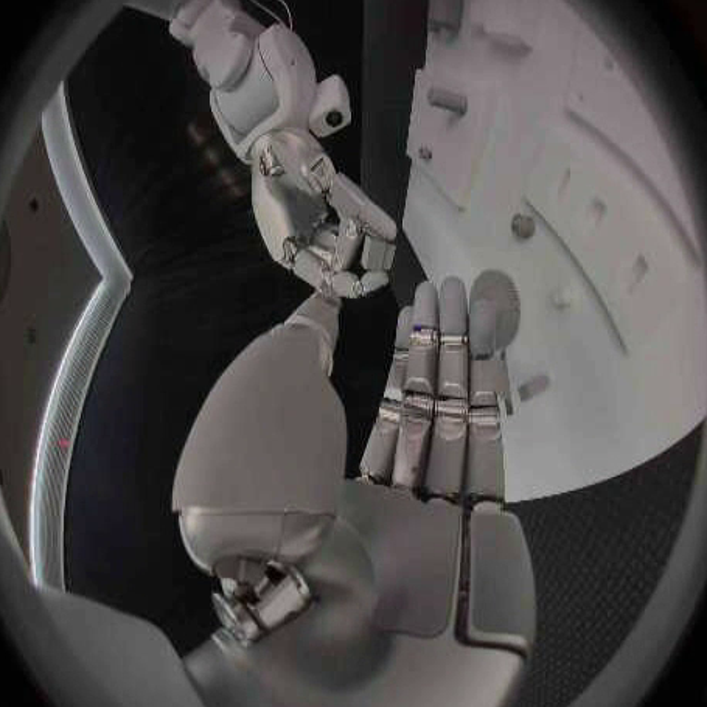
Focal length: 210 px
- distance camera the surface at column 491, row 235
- Close to 0.164 metres.
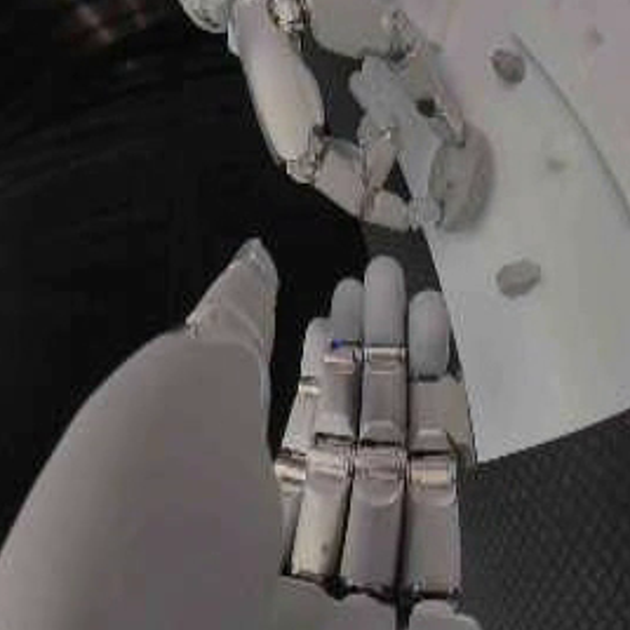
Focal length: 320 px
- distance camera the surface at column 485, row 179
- Close to 0.210 metres.
